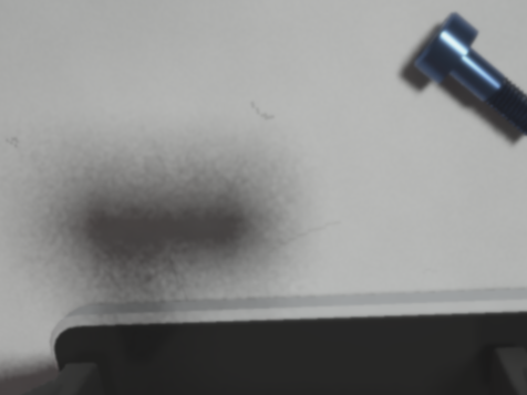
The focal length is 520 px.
wrist-cam vertical offset from the gripper axis to the bolt located at (479, 75) (cm; positive means up): 6.4
fingertip-to-bolt located at (479, 75) lateral offset (cm; use signs: + is left): -3.5
required lateral move for pixel (27, 126): left
